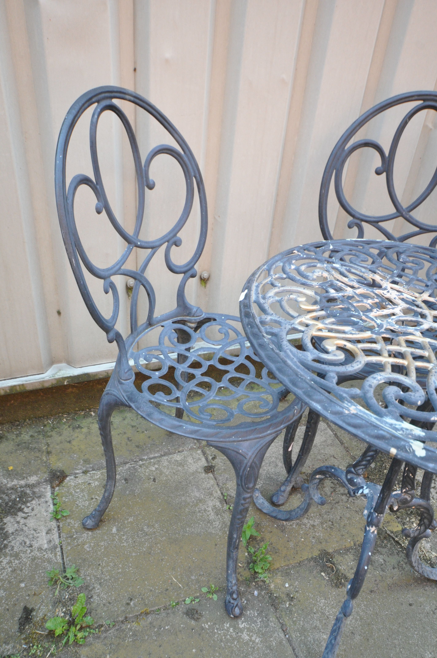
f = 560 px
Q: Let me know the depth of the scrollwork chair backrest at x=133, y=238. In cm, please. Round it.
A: 95 cm
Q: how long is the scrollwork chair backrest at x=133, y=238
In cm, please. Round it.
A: 46 cm
